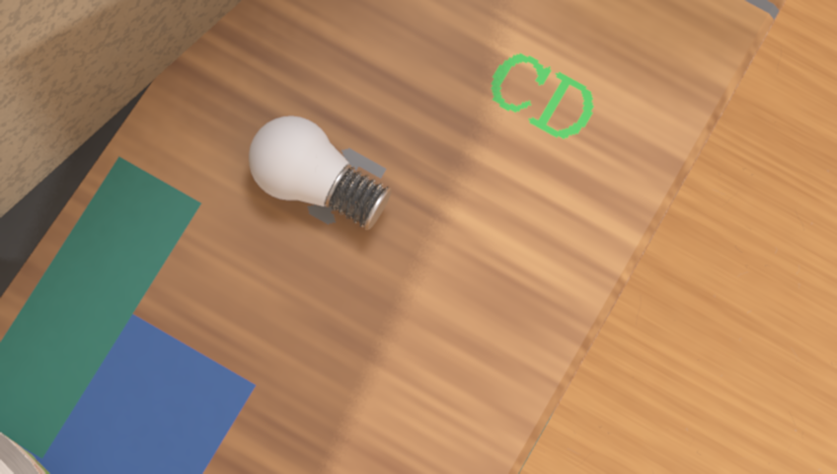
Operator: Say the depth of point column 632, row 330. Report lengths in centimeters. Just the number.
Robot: 130.9
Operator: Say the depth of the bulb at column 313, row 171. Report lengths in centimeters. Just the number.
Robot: 45.5
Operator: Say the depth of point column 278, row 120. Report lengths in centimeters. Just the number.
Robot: 45.9
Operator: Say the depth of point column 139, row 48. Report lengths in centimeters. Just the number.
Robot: 45.5
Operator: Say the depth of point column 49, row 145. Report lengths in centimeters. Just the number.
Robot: 45.8
